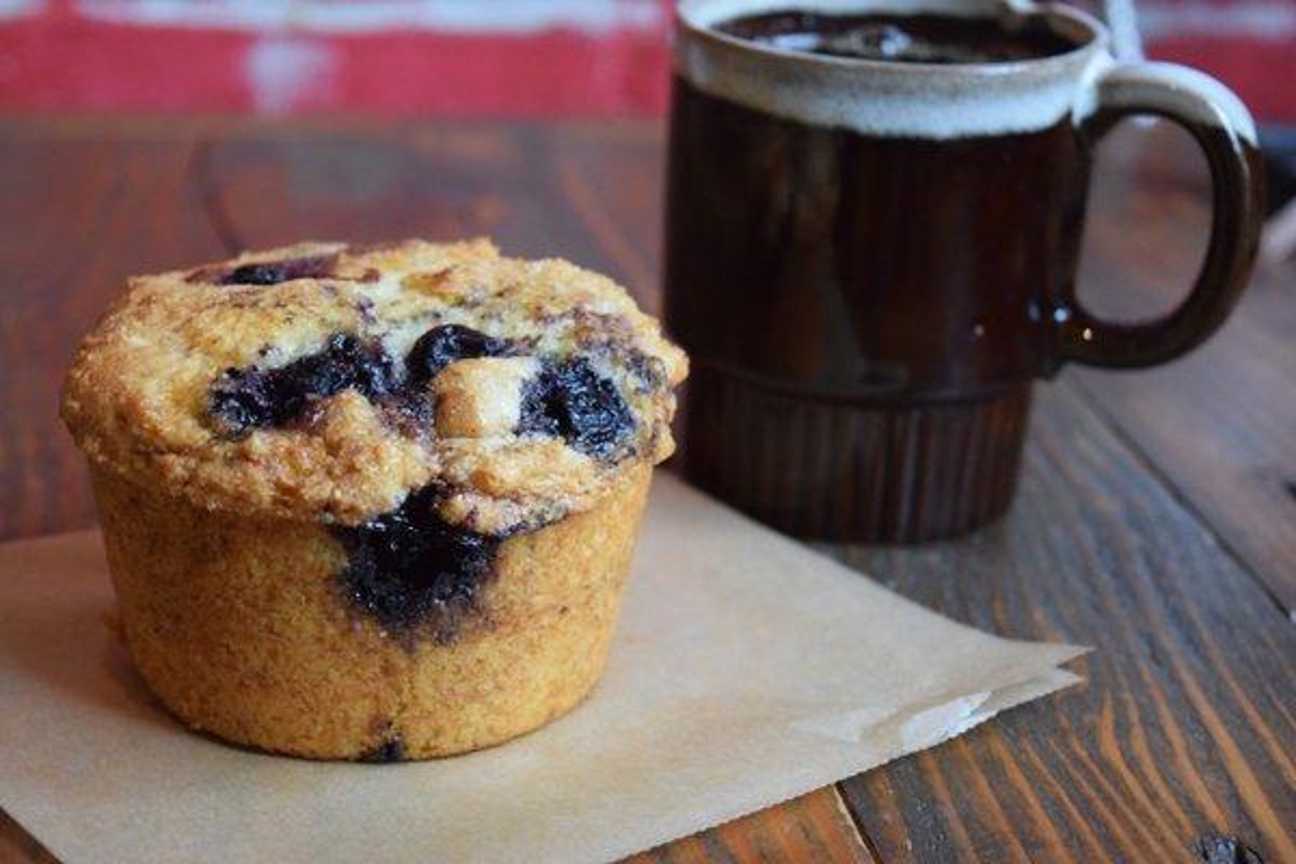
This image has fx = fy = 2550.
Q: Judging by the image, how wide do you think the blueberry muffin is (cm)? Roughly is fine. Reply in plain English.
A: Somewhere near 8 cm.
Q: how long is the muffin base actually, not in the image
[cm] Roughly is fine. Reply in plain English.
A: 7 cm or so.
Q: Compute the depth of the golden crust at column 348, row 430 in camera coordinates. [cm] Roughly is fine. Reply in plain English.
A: 34 cm, roughly.
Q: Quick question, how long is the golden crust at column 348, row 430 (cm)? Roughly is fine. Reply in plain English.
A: Looks like 9 cm.
